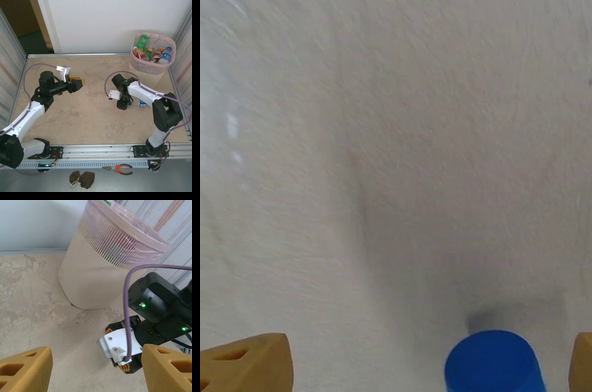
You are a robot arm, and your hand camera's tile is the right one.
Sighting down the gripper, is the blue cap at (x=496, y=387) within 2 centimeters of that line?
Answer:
No
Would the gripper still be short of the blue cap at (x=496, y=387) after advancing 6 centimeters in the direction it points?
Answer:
No
